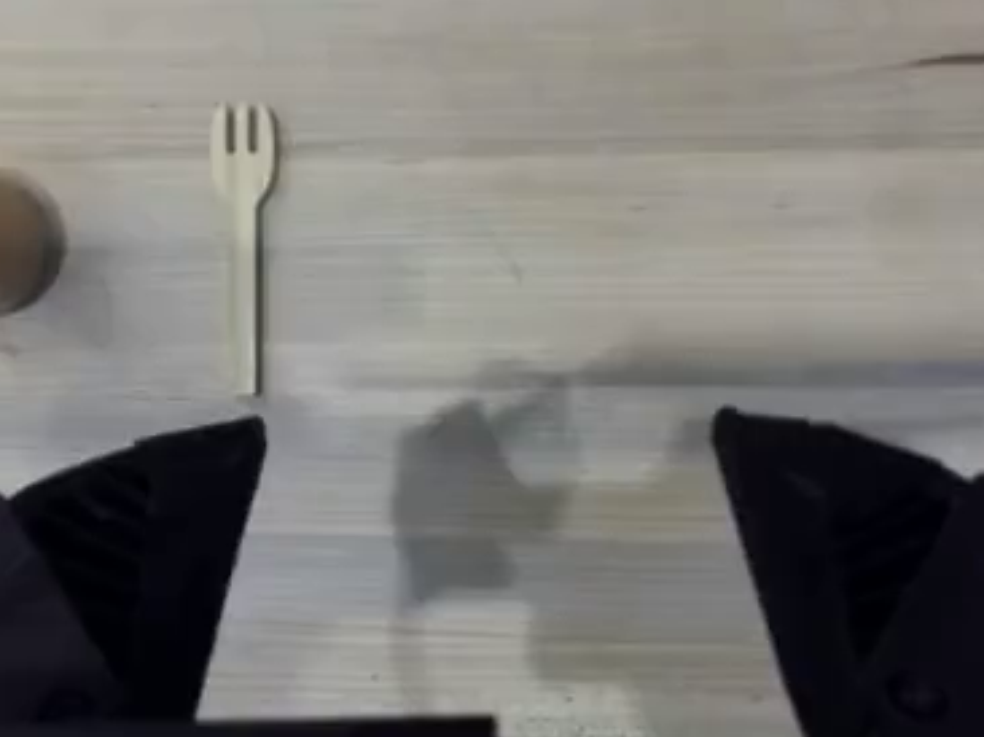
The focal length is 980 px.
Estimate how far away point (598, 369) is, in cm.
36.7
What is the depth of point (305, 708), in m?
0.373
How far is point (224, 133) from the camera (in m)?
0.383
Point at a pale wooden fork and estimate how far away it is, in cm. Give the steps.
Pixel: (243, 127)
Opposite edges: (244, 106), (244, 394)
Apparent size = 394 - 106 = 288 px
Physical size ~ 11.2 cm
Depth = focal length * physical size / apparent size = 980 * 11.2 / 288 = 38.1 cm
